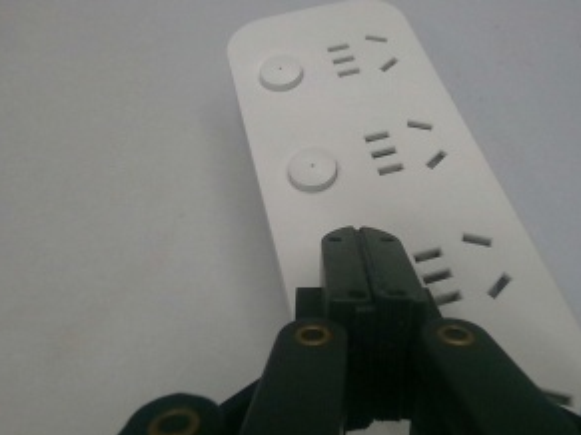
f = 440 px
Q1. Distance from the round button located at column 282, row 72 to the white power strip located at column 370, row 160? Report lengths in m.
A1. About 0.045 m.

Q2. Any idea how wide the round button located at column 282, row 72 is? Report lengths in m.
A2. About 0.014 m.

